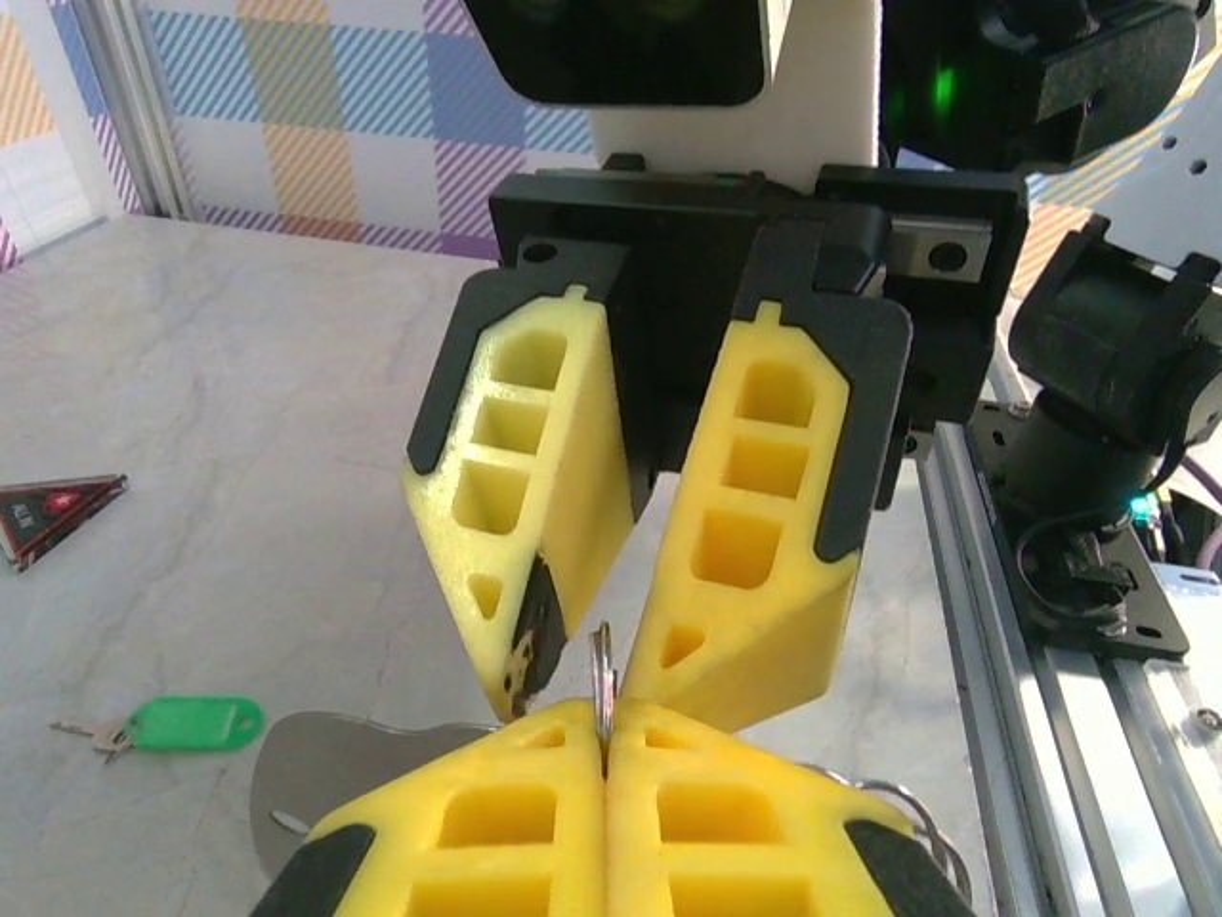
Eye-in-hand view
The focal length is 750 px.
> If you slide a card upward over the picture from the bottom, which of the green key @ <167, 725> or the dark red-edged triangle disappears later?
The dark red-edged triangle
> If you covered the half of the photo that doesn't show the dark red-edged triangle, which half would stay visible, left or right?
Left
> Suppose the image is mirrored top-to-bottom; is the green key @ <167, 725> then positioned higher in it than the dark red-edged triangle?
Yes
